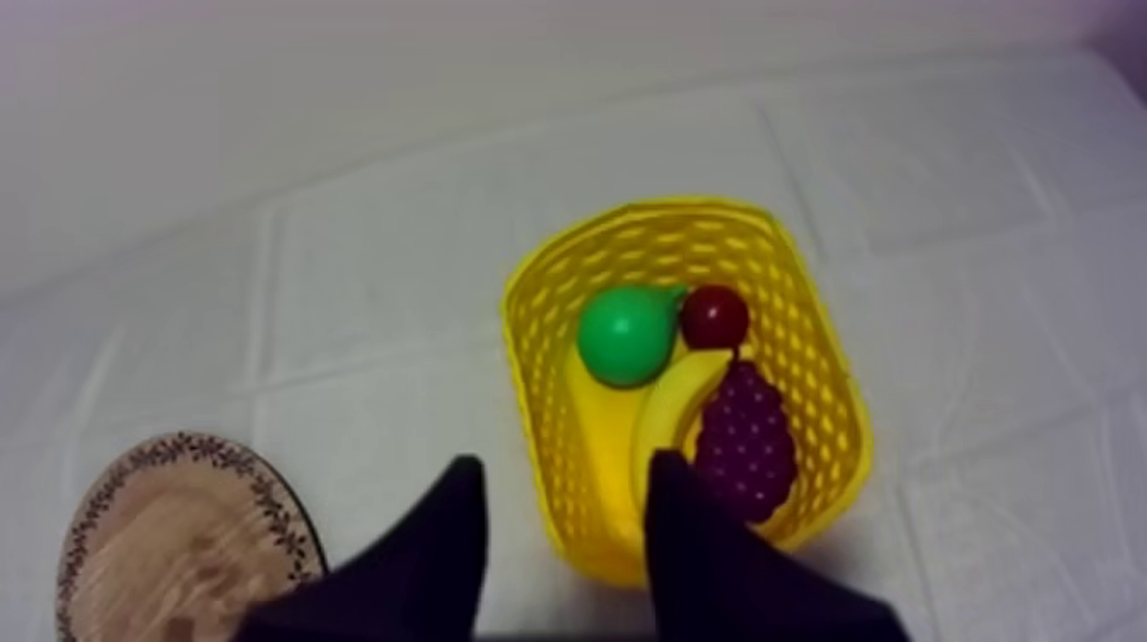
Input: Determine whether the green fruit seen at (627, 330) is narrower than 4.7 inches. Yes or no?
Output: Yes.
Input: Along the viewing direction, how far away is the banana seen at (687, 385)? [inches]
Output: Its depth is about 16.2 inches.
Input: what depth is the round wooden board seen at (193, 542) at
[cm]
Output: Close to 43.5 centimeters.
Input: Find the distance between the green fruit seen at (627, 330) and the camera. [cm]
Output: Depth: 41.3 centimeters.
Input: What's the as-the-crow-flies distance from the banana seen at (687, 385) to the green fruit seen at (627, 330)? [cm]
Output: That's roughly 5.0 centimeters.
